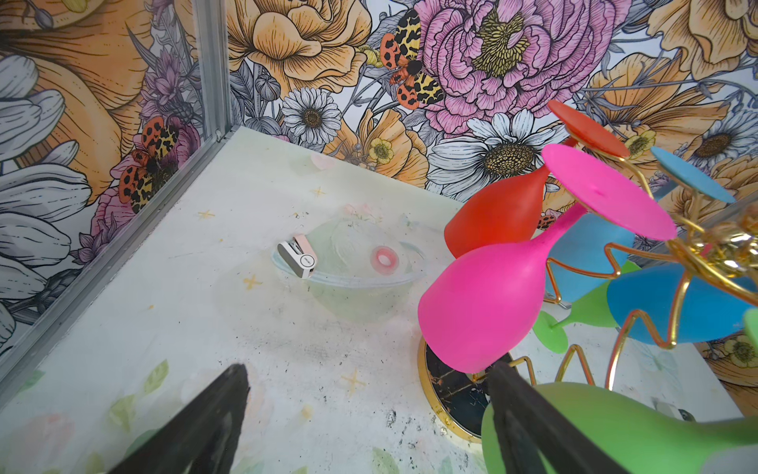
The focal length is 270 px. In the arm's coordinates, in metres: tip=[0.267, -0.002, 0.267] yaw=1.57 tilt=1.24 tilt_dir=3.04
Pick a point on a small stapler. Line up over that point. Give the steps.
Small stapler: at (296, 251)
Where the gripper would land: (290, 461)
Error right in the image ≈ -0.038 m, ignoring height (the point only appears right of the landing spot because of the viewpoint)
Error up in the image ≈ 0.226 m
Image right, in the arm's axes = (cos(yaw), sin(yaw)) = (cos(1.57), sin(1.57)) = (0.001, 1.000)
Image up, in the arm's axes = (-sin(yaw), cos(yaw)) = (-1.000, 0.001)
Move = error right × image right + error up × image up = -0.038 × (0.001, 1.000) + 0.226 × (-1.000, 0.001) = (-0.226, -0.038) m
Target = tip + move = (0.267, -0.002) + (-0.226, -0.038) = (0.041, -0.040) m
Length of the move = √((-0.226)² + (-0.038)²) = 0.229 m
Lined up to begin with (within 0.02 m)? 0.229 ≥ 0.02, so no
